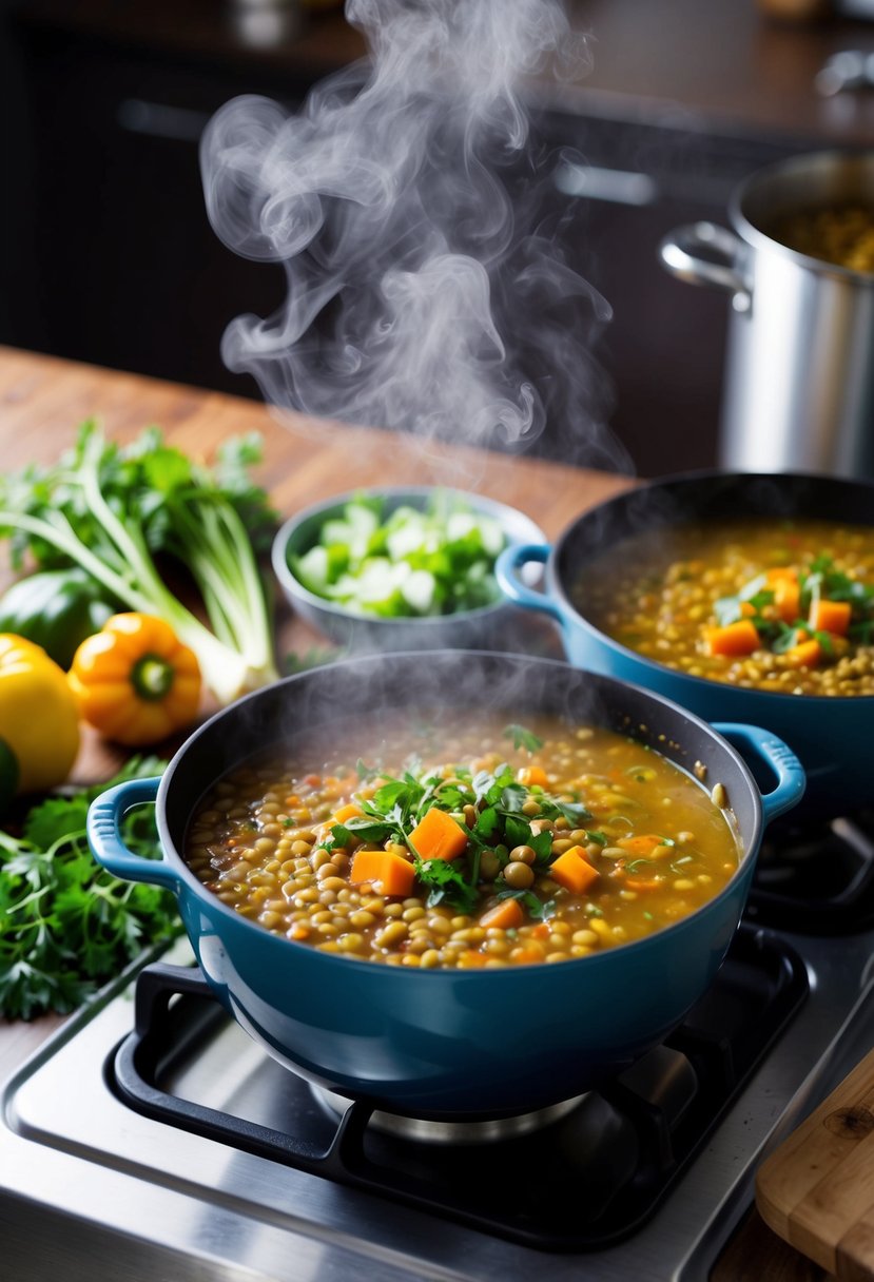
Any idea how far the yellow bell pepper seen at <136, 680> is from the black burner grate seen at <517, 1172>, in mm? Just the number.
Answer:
417
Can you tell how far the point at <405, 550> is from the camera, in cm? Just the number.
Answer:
148
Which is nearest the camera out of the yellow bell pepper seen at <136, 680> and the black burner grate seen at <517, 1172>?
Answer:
black burner grate
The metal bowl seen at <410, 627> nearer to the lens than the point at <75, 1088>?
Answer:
no
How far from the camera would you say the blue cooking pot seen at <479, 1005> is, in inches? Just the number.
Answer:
38
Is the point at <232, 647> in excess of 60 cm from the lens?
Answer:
yes
